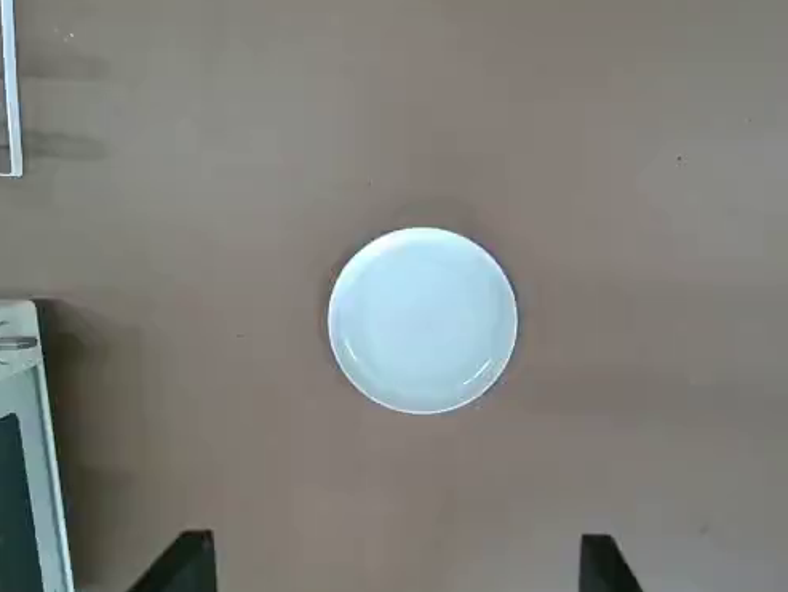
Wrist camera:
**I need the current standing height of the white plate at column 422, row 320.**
approx. 1.6 centimetres

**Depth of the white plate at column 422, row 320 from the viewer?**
approx. 61.9 centimetres

